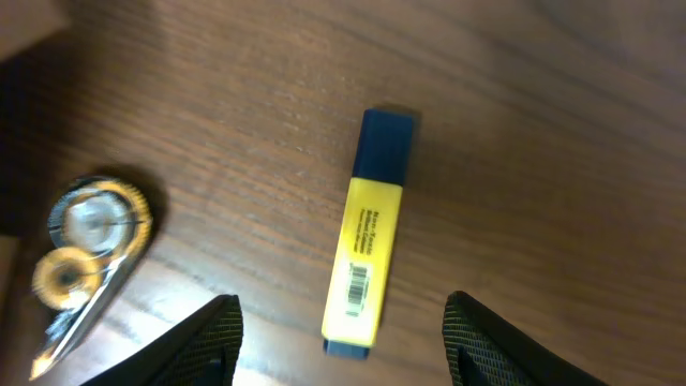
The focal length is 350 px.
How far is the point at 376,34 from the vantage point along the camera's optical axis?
0.181 m

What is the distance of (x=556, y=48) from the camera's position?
183mm

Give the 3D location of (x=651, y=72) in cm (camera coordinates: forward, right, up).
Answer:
(18.3, 16.6, 6.3)

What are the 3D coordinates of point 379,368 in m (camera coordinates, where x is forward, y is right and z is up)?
(0.173, 0.020, -0.088)

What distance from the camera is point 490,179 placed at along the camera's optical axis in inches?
7.03

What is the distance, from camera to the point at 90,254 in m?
0.159

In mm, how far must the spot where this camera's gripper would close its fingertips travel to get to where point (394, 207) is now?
76

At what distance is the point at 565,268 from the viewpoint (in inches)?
6.97

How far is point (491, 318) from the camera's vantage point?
78 millimetres

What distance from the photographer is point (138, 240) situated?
165mm

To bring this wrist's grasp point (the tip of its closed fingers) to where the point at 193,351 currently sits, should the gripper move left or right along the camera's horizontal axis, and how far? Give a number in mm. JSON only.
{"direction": "left", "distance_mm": 29}

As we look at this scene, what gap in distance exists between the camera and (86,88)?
0.580 ft

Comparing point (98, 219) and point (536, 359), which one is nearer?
point (536, 359)

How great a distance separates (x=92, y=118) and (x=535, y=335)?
25.1cm

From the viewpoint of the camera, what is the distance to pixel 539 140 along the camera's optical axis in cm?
18.0

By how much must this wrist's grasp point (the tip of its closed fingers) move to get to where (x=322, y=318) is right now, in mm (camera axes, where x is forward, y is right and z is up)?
(78, -9, -29)

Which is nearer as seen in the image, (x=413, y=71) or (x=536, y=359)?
(x=536, y=359)

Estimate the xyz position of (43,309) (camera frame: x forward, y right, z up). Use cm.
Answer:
(17.1, -14.7, -5.8)

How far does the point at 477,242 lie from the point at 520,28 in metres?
0.116

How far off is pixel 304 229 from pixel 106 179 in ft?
0.326

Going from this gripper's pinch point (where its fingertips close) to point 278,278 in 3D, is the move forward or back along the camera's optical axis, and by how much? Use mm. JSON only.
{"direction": "forward", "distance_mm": 79}

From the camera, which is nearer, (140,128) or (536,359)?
(536,359)

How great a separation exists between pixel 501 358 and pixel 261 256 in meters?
0.131

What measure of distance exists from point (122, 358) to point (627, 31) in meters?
0.311

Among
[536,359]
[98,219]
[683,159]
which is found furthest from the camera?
[683,159]

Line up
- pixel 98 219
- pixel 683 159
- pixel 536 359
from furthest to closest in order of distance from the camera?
pixel 683 159, pixel 98 219, pixel 536 359

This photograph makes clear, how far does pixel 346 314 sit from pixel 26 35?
0.215 m
